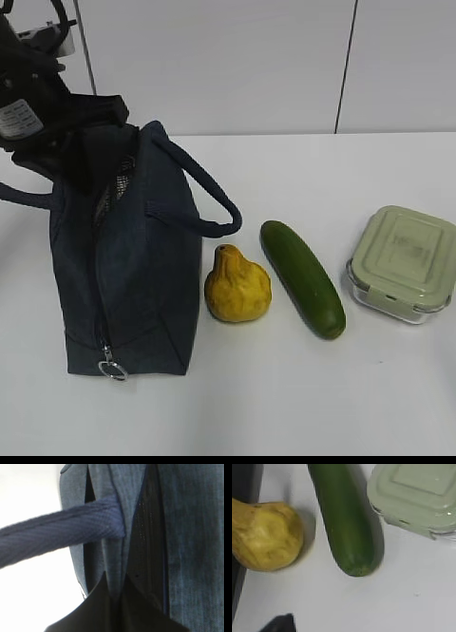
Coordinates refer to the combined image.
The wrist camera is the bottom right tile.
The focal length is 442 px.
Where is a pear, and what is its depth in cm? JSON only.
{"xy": [263, 533], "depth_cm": 39.3}
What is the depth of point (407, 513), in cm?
34.3
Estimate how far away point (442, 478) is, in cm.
34.0
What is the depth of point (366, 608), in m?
0.39
